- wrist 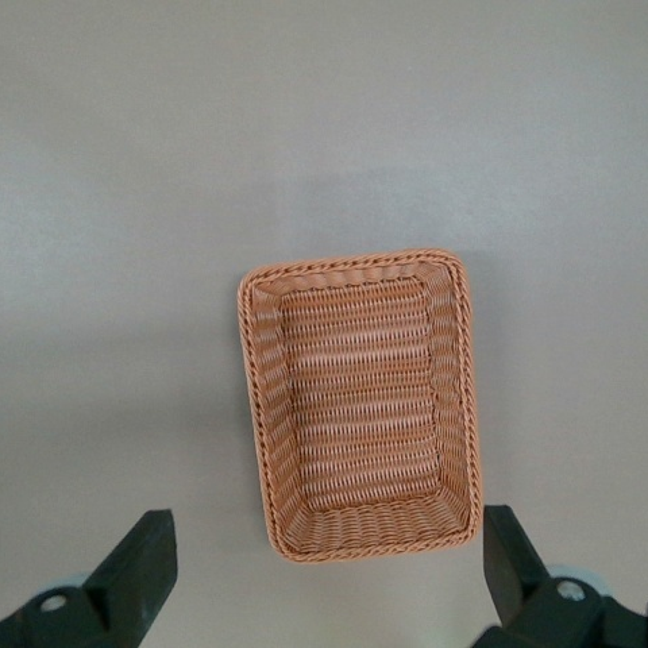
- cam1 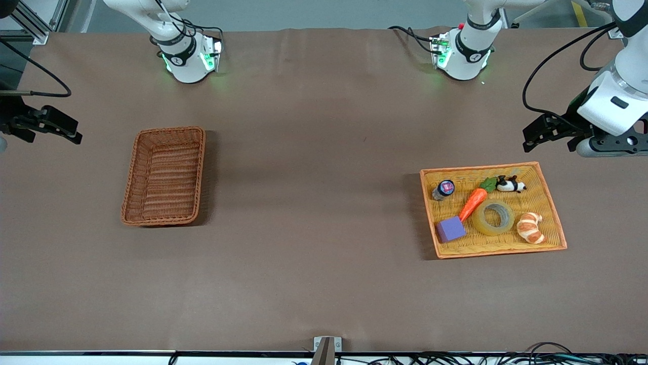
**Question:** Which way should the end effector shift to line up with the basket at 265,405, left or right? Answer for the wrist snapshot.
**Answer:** Left

